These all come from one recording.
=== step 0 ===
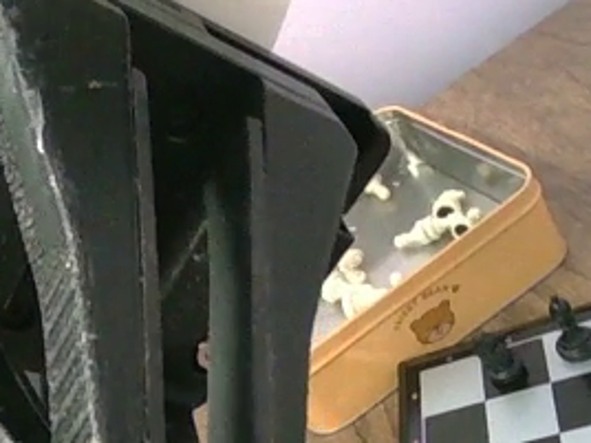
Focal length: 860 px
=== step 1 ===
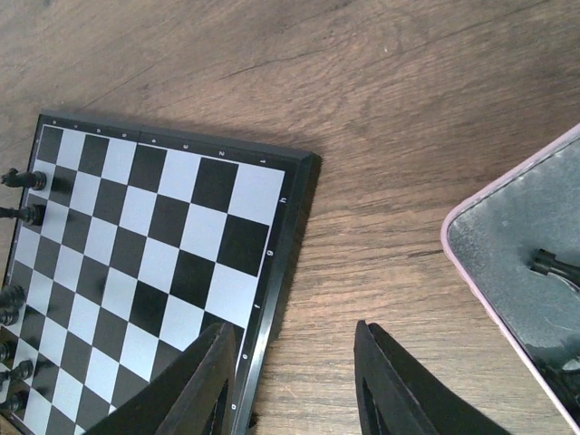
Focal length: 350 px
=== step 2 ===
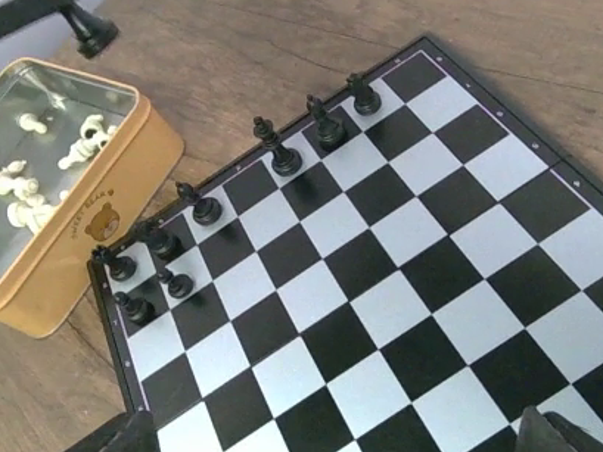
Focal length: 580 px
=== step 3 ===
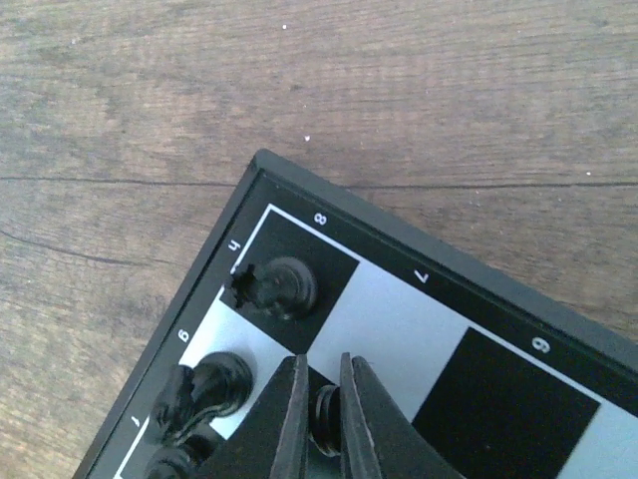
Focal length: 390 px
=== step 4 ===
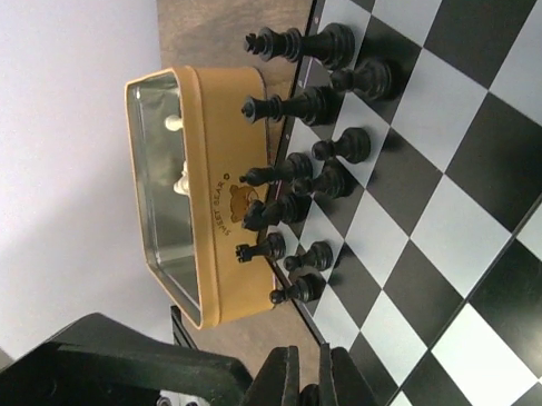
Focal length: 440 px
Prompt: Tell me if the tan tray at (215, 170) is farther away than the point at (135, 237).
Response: No.

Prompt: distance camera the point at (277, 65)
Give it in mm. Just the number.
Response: 274

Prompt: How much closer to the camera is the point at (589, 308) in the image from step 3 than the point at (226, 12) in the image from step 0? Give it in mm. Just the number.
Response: 51

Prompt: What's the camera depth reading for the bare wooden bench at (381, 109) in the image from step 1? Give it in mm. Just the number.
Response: 200

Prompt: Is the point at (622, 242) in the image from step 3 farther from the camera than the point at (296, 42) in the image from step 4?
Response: No.

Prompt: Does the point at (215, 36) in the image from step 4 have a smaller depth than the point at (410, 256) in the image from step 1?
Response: No.

